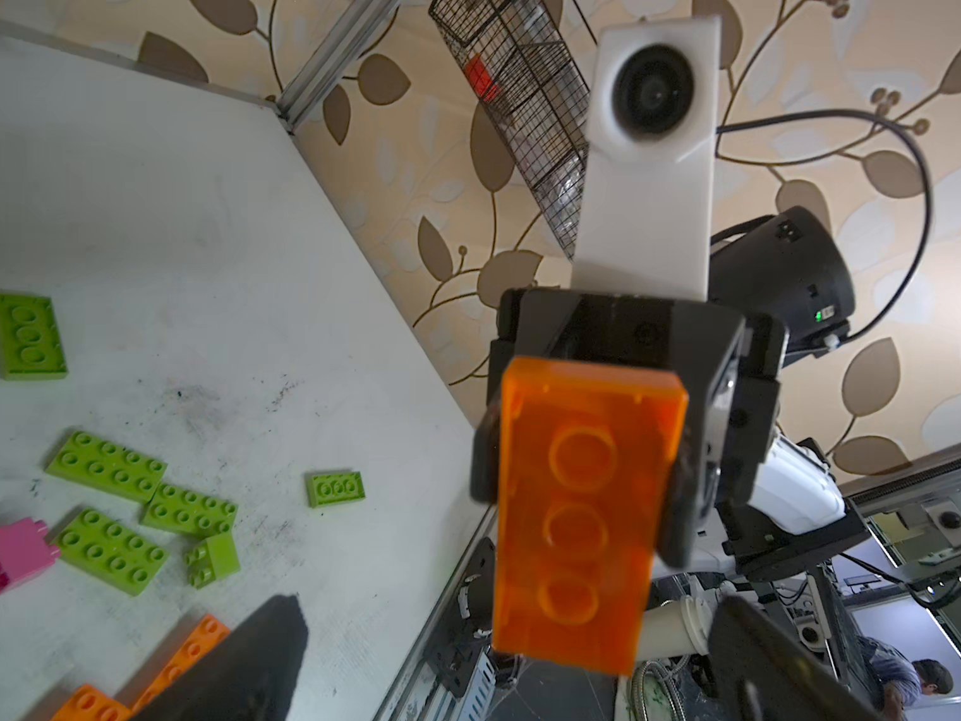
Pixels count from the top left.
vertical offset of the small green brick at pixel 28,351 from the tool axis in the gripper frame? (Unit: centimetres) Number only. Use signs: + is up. -3.4
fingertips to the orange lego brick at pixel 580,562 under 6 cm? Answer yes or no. Yes
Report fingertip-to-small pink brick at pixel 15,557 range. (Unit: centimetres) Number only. 33.2
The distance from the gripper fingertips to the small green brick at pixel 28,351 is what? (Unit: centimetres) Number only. 41.4
